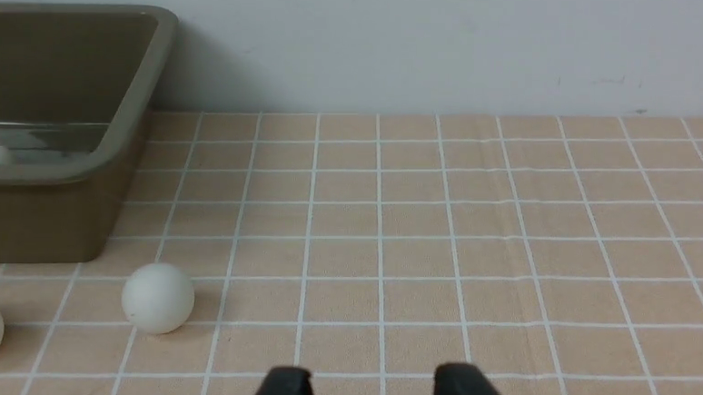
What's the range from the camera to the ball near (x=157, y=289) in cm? around 46.2 cm
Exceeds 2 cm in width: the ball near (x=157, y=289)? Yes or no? yes
